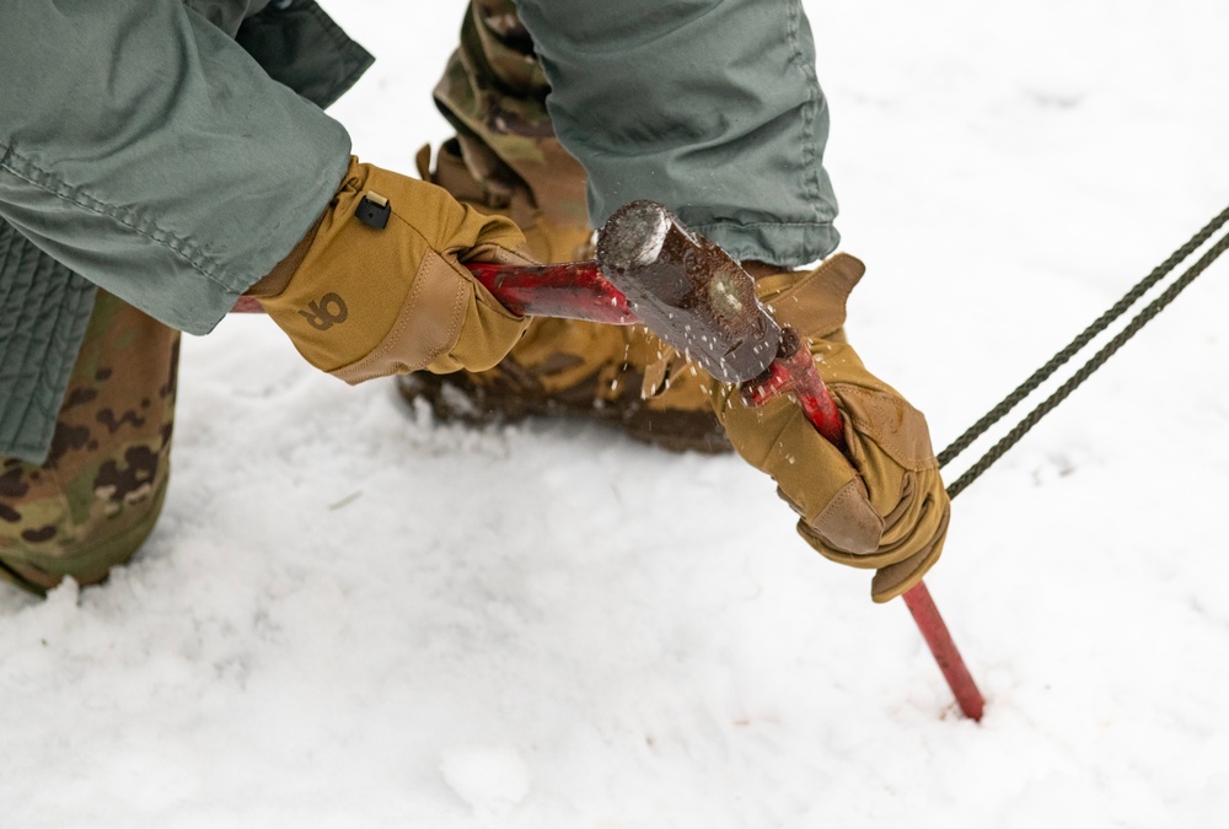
the tan leather glove seen at x=878, y=436 grip opening - 10.5 cm.
the hammer head seen at x=688, y=290 end-to-end length - 11.6 cm.
depth at the hammer head seen at x=688, y=290 - 95.8 cm.
the red hammer handle seen at x=541, y=291 distance from viewpoint - 106.5 cm.
